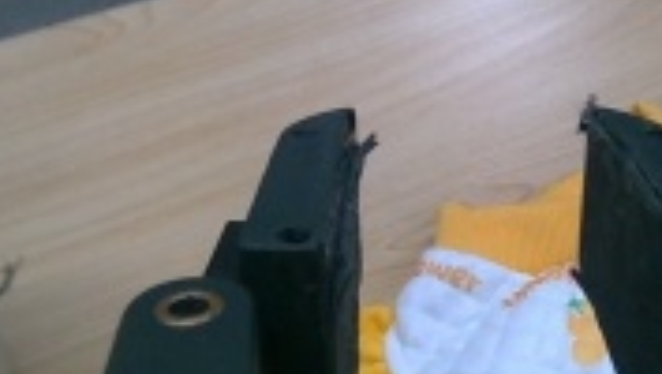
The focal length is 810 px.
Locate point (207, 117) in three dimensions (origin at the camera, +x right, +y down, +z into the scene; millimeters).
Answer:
(-51, -29, 344)

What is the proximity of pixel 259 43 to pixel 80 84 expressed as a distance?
81 mm

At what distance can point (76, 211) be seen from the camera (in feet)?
1.03

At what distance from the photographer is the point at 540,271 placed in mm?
262

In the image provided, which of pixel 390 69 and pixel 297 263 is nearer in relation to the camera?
pixel 297 263

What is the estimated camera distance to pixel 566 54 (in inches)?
14.06

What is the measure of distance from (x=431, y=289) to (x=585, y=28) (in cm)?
17.4

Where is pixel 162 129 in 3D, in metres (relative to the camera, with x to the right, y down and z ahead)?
(-0.069, -0.024, 0.342)

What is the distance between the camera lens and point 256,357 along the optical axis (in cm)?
6.8

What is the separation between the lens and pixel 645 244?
0.08 metres

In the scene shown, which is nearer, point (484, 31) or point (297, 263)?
point (297, 263)

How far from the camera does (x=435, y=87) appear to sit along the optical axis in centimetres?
34.8

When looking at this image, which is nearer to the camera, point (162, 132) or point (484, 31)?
point (162, 132)

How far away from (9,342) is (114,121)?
0.342ft

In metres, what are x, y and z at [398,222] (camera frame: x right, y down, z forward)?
(0.025, 0.013, 0.302)

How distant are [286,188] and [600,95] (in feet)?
0.93

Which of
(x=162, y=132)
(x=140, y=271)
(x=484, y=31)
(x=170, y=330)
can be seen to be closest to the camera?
(x=170, y=330)

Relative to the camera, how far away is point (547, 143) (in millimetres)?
322

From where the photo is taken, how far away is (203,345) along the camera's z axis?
0.07 meters

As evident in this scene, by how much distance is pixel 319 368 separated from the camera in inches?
3.05

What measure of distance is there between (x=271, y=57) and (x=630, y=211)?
296mm

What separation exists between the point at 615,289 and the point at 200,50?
308mm

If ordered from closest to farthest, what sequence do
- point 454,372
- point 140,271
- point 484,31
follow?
point 454,372, point 140,271, point 484,31
